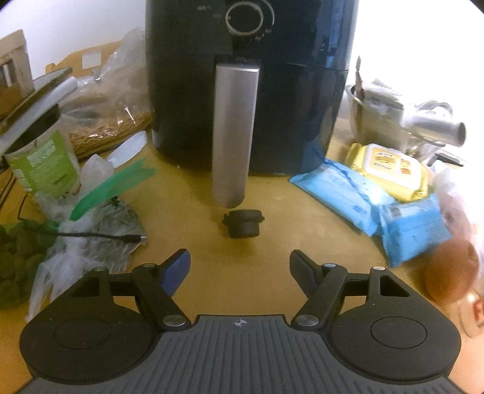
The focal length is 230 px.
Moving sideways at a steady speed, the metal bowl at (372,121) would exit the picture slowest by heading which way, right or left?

Left

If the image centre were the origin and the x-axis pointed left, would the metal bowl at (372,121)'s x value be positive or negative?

Negative

